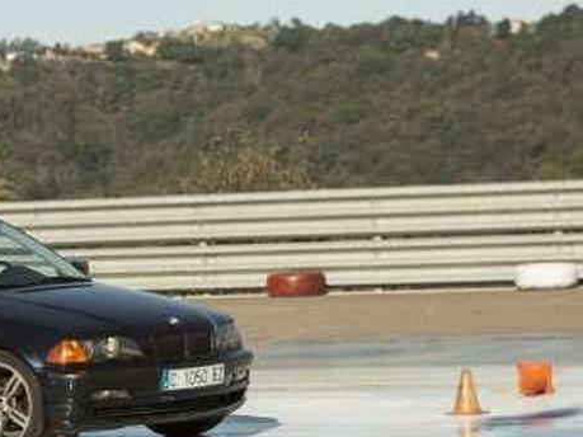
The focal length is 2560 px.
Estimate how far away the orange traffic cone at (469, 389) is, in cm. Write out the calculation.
Edge pixels: (462, 368), (476, 415)
Actual size ~ 29.9 cm
Apparent size = sqrt((476 - 462)**2 + (415 - 368)**2) = 49 px
Distance from the camera = focal length * actual size / apparent size = 2560 * 29.9 / 49 = 1562.1 cm
